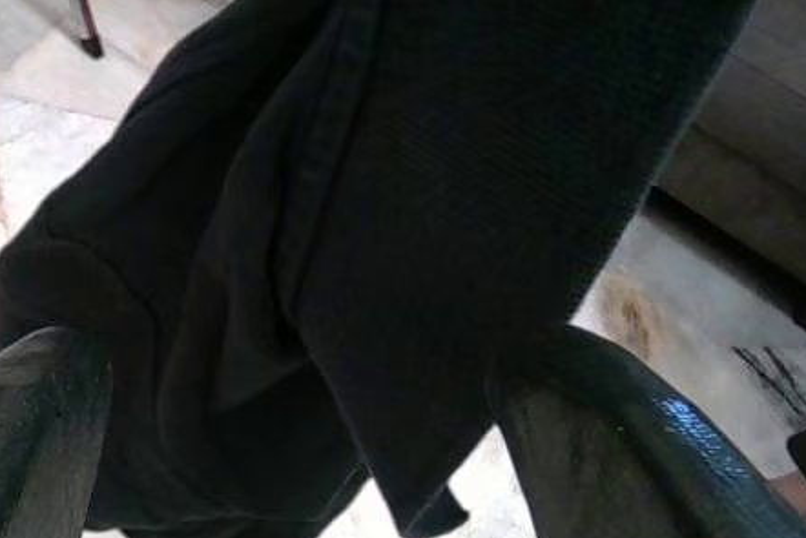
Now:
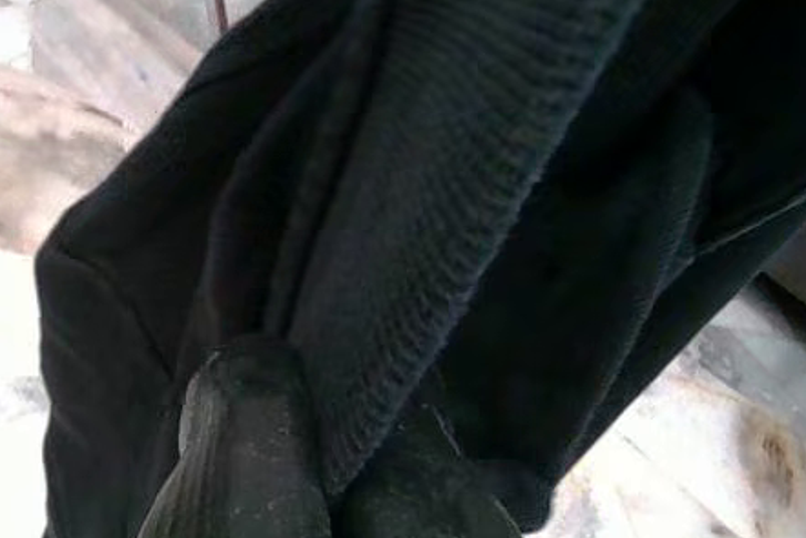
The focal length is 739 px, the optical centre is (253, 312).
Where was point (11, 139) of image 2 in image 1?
out of view
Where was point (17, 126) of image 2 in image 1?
out of view
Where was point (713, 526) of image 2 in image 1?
hidden
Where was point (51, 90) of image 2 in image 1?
out of view
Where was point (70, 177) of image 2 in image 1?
out of view
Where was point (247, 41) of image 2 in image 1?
on the gripper
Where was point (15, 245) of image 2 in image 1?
out of view
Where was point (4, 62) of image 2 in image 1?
out of view
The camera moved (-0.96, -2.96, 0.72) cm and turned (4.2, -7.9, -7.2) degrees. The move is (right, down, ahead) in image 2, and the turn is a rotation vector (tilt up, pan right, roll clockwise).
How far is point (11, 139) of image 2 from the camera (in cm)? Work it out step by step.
Match in image 1: out of view, so can't triangulate
Estimated depth: about 102.6 cm
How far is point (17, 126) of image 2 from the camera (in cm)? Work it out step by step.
Match in image 1: out of view, so can't triangulate
Estimated depth: about 104.2 cm
